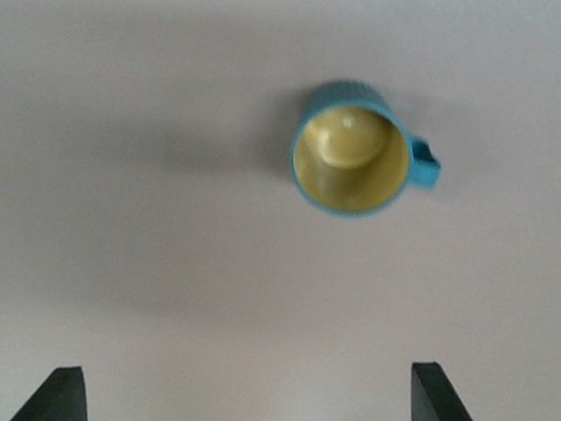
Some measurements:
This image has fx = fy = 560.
Horizontally, the handle is offset from the gripper to the right.
Measured from the fingertips in the gripper frame, the cup lies seventy-two millimetres to the right, thirty-nine millimetres up and two hundred ninety-two millimetres forward.
As shown by the wrist cam, the gripper reaches the handle in aim by moving up.
